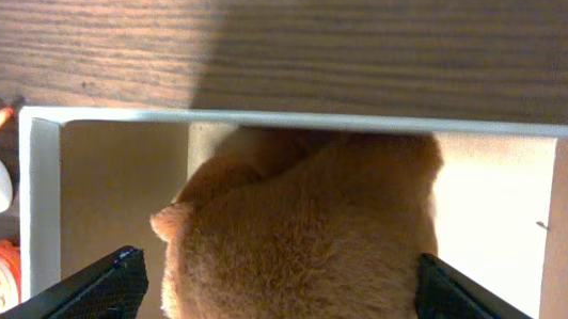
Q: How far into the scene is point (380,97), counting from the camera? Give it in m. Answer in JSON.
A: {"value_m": 0.172}
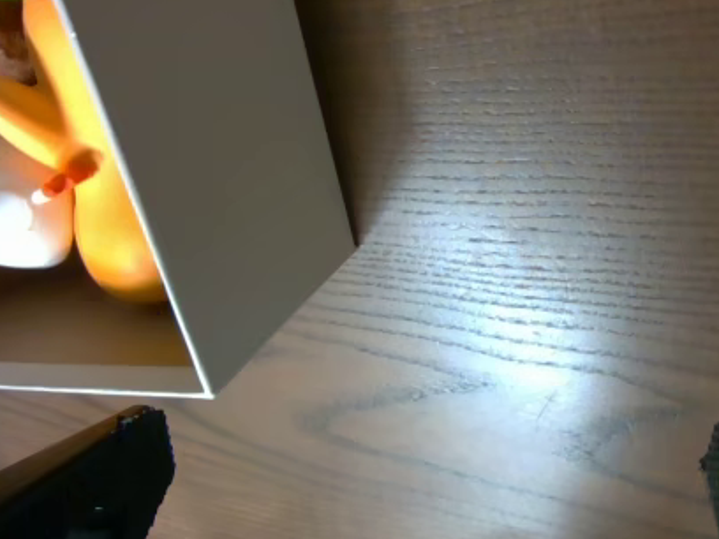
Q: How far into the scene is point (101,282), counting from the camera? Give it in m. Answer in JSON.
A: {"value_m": 0.235}
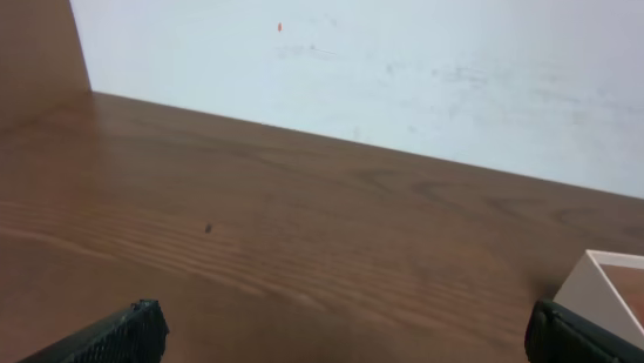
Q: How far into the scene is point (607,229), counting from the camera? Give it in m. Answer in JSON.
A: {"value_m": 0.518}
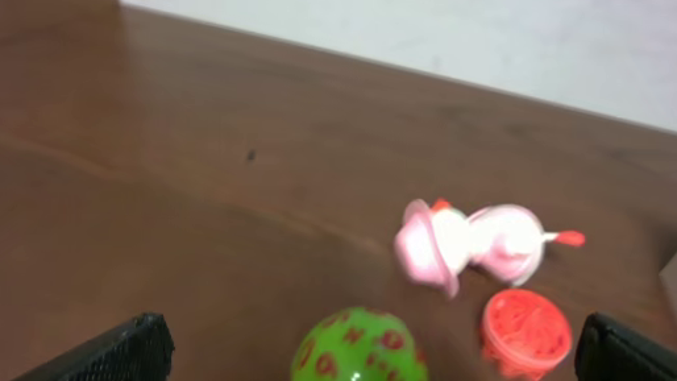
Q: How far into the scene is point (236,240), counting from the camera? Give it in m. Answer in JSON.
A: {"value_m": 0.317}
